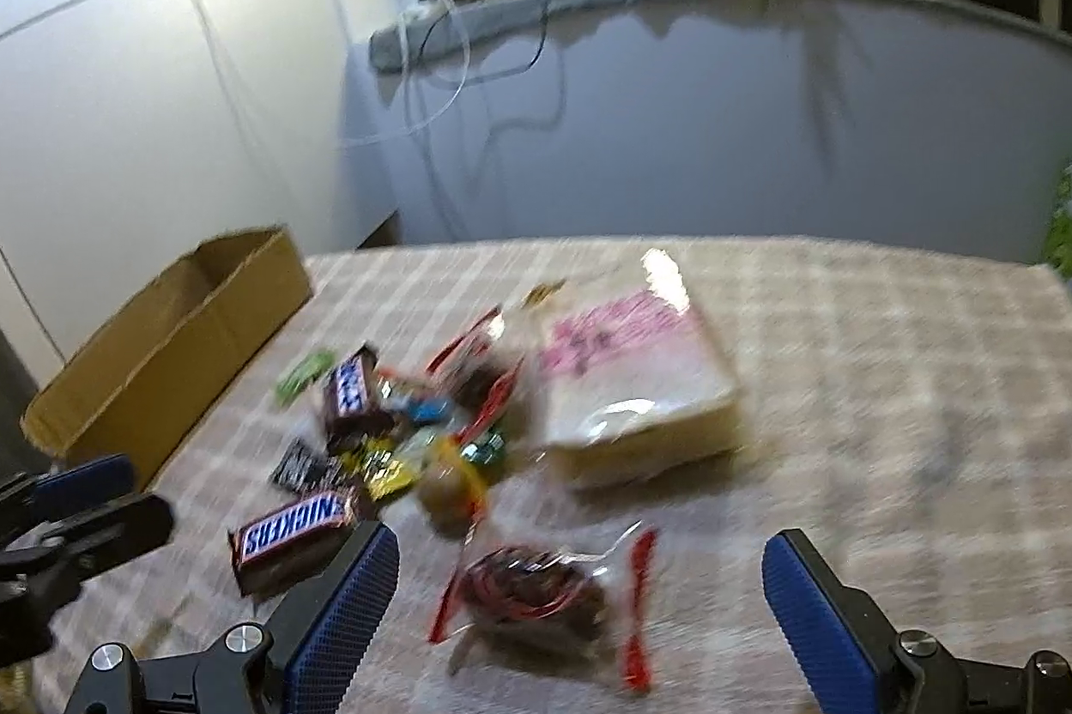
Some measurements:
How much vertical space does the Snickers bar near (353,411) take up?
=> 2.1 cm
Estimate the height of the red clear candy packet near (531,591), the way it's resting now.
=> 3.4 cm
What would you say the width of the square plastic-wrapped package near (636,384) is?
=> 7.8 cm
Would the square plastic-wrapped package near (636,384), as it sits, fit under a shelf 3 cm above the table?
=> No
